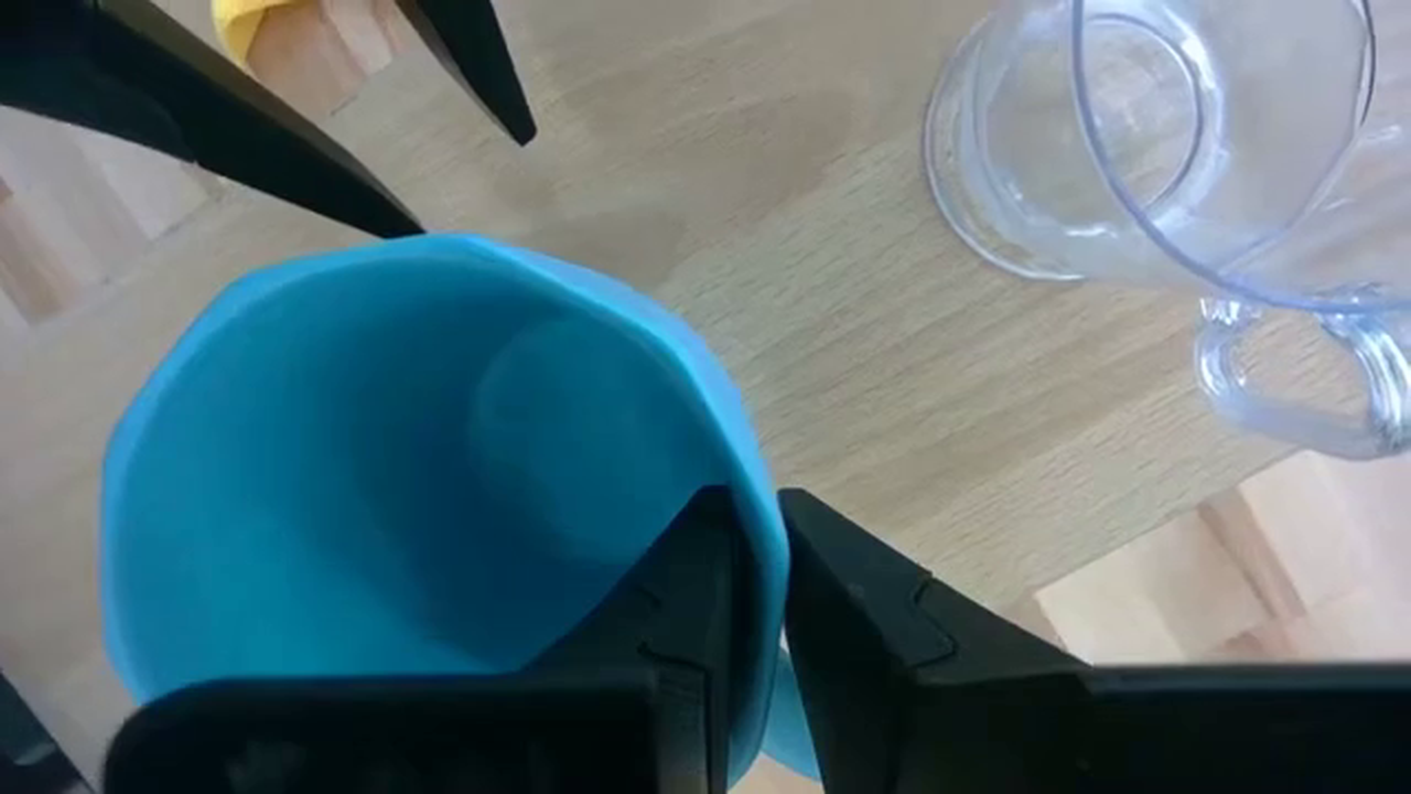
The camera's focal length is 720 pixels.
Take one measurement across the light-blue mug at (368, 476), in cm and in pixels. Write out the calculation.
Actual size ≈ 8.4 cm
Edges: (112, 441), (782, 534)
Apparent size = √((782 - 112)² + (534 - 441)²) = 676 px
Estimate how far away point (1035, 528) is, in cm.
18.2
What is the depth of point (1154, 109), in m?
0.164
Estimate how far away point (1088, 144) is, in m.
0.166
